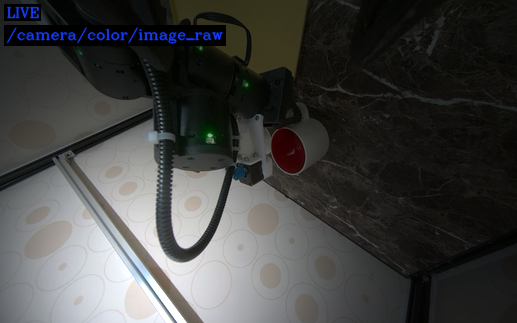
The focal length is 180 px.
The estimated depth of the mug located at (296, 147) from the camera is 37 cm.
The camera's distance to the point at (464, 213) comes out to 31 cm.
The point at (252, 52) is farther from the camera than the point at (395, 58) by 14 cm.
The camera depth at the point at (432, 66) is 24 cm.
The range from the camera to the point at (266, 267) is 51 cm.
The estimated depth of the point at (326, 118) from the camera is 37 cm.
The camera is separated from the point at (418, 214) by 36 cm.
